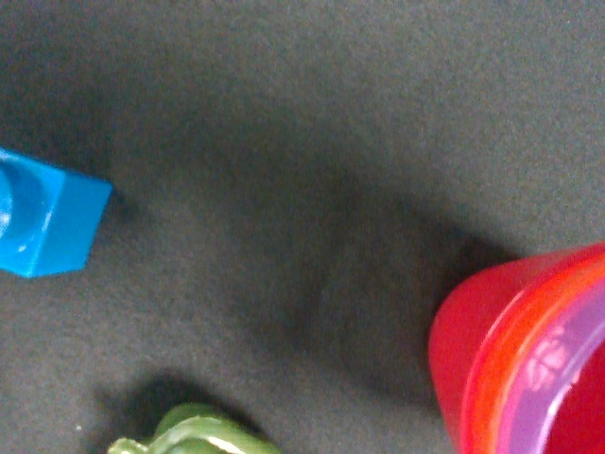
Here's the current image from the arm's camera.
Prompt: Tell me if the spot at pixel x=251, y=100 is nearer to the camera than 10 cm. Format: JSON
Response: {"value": false}

